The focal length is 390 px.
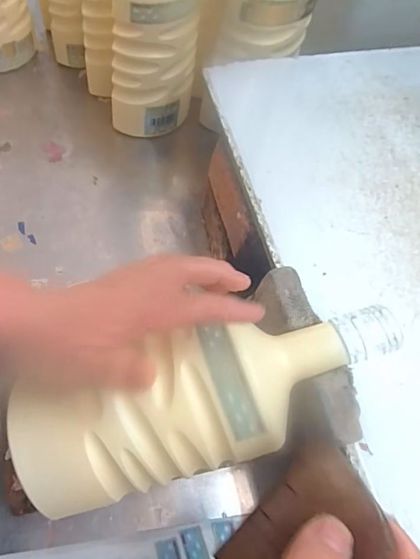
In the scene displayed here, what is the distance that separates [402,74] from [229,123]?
0.673 ft

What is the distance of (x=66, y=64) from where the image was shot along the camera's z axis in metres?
0.580

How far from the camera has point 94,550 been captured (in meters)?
0.309

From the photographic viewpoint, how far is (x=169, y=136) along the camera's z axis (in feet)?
1.824

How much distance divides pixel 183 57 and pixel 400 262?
0.323m

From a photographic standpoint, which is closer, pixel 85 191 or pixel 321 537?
pixel 321 537

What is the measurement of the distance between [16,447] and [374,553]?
0.201 m

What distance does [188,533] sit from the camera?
335mm

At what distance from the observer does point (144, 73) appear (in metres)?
0.467

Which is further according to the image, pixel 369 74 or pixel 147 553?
pixel 369 74

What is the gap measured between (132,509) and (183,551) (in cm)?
5.2

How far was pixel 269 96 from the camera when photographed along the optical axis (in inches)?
17.22

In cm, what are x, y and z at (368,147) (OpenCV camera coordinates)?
(13.4, -12.1, 42.4)

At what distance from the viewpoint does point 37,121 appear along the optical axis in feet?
1.716

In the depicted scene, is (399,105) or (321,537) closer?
(321,537)

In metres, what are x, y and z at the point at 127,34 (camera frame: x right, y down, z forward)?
(-0.099, -0.265, 0.430)

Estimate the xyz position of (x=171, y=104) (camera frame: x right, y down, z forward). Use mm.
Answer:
(-61, -222, 518)

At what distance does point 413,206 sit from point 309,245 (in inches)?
4.25

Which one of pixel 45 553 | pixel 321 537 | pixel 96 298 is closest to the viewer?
pixel 321 537

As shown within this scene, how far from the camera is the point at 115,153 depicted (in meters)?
0.530

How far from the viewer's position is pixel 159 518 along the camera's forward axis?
336 mm

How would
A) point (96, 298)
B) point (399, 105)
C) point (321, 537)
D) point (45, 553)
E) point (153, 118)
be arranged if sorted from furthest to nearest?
1. point (153, 118)
2. point (399, 105)
3. point (45, 553)
4. point (96, 298)
5. point (321, 537)
